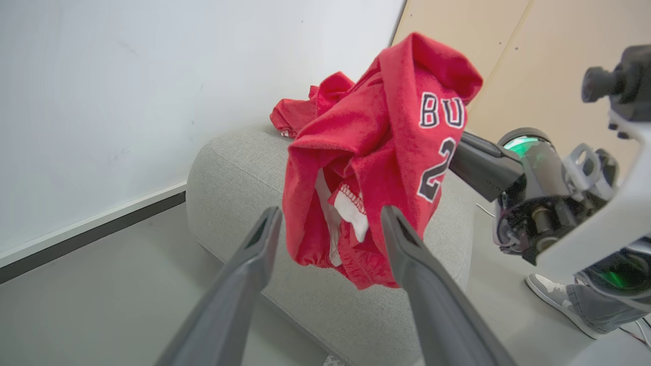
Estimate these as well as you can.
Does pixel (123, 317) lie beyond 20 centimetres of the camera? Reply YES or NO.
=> YES
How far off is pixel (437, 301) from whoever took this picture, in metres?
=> 0.064 metres
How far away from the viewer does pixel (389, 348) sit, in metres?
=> 0.375 metres
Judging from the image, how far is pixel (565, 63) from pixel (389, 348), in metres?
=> 1.638 metres
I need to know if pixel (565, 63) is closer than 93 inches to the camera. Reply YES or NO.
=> YES
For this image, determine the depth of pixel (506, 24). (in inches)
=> 48.7 inches
